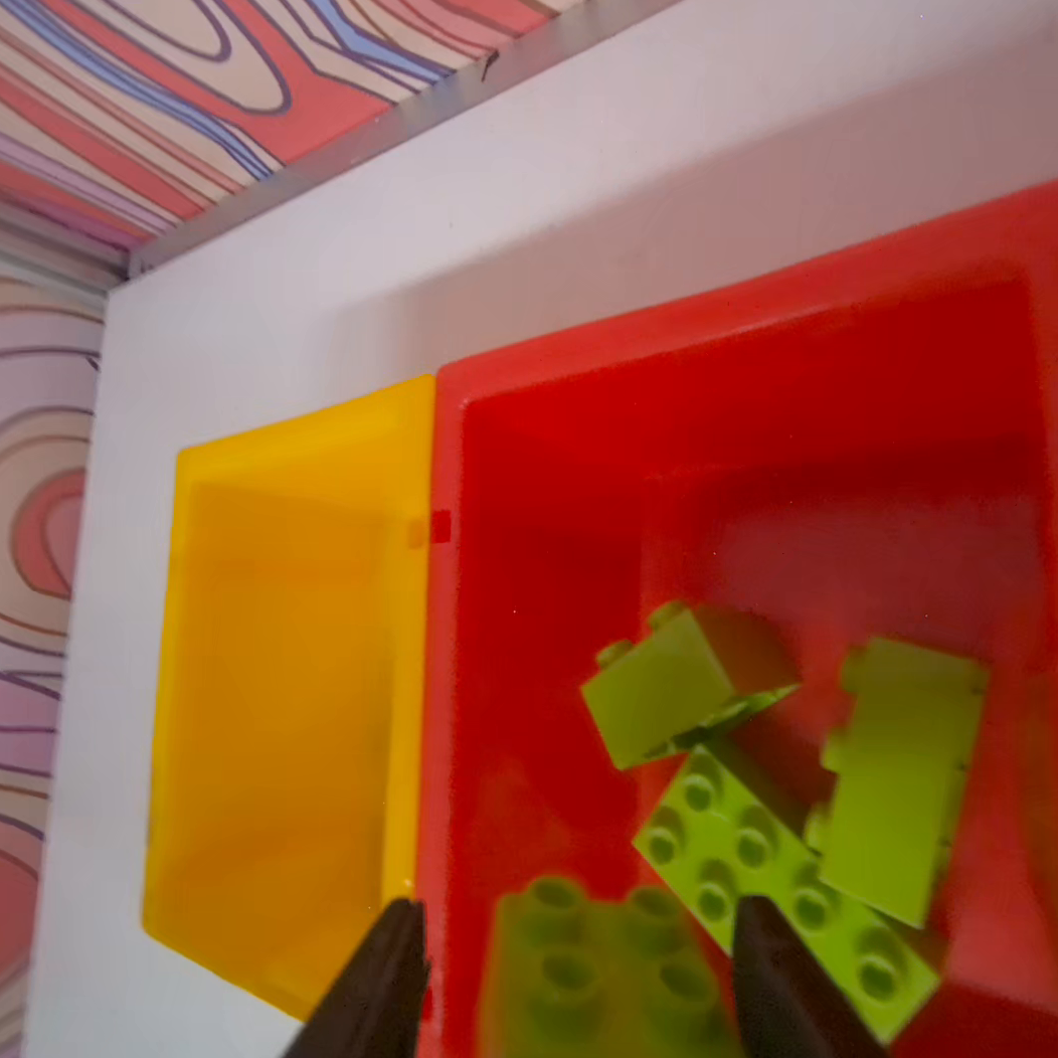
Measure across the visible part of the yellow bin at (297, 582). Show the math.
Real size ≈ 18.1 cm
Edges: (271, 1003), (307, 417)
Size in the image = √((307 − 271)² + (1003 − 417)²) = 587 px
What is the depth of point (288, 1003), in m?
0.222
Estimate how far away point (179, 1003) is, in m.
0.339
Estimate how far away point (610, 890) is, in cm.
17.5
